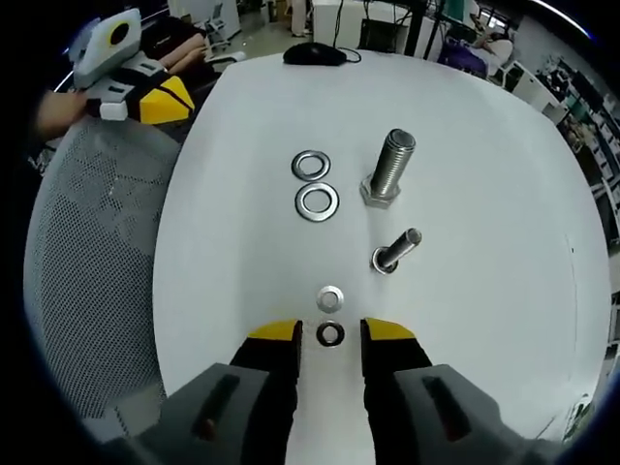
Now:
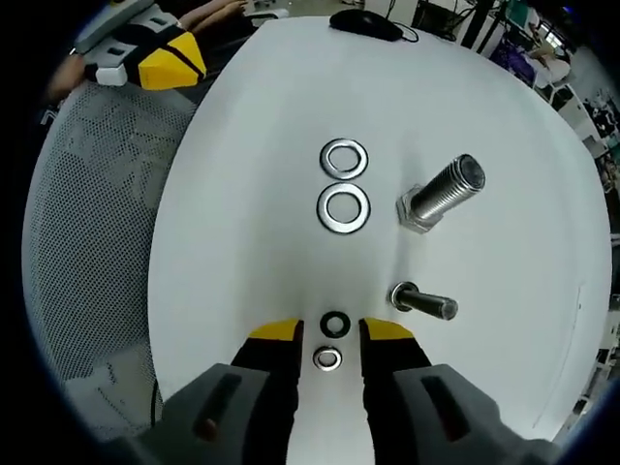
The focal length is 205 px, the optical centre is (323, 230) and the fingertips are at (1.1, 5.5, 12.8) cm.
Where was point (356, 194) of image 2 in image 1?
[326, 189]
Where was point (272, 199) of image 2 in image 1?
[258, 205]
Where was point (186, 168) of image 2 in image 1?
[179, 194]
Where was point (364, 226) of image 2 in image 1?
[337, 211]
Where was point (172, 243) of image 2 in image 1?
[173, 263]
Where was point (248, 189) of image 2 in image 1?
[236, 202]
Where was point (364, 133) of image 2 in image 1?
[324, 143]
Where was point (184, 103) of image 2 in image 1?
[170, 142]
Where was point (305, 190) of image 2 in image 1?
[283, 193]
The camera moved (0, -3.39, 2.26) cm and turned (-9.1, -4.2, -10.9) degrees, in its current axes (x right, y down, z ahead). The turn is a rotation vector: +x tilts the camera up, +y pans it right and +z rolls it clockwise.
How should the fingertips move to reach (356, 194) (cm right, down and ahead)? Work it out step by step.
Match in image 1: (326, 189)
Lens distortion: small
Without the rotation = (326, 189) rotated by (9.1, 4.2, 10.9) degrees = (353, 156)
Shift in y = 156 − 194 = -38 px
Pixels from centre = 156 − 230 = -74 px
Depth = (focal length × move down − pixels from centre × move ahead) ÷ shift = (205 × (-3.39) − (-74) × 2.26) ÷ (-38) = (-694.95 − (-167.24)) ÷ (-38) = -527.71 ÷ (-38) = 13.9 cm
Right of the camera = (x − centre x) × depth ÷ focal length = (356 − 323) × 13.9 ÷ 205 = 2.2 cm
Down from the camera = (y − centre y) × depth ÷ focal length = (194 − 230) × 13.9 ÷ 205 = -2.4 cm
Offset = (right, down, depth) − fingertips = (2.2, -2.4, 13.9) − (1.1, 5.5, 12.8) = (1.1, -7.9, 1.1) cm
Between the fingers? no
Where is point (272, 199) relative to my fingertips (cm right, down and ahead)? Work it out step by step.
Match in image 1: (258, 205)
Lens distortion: small
Without the rotation = (258, 205) rotated by (9.1, 4.2, 10.9) degrees = (281, 161)
Shift in y = 161 − 199 = -38 px
Pixels from centre = 161 − 230 = -69 px
Depth = (focal length × move down − pixels from centre × move ahead) ÷ shift = (205 × (-3.39) − (-69) × 2.26) ÷ (-38) = (-694.95 − (-155.94)) ÷ (-38) = -539.01 ÷ (-38) = 14.2 cm
Right of the camera ≈ -3.7 cm
Down from the camera ≈ -2.3 cm
Offset = (right, down, depth) − fingertips = (-3.7, -2.3, 14.2) − (1.1, 5.5, 12.8) = (-4.8, -7.8, 1.4) cm
Between the fingers? no
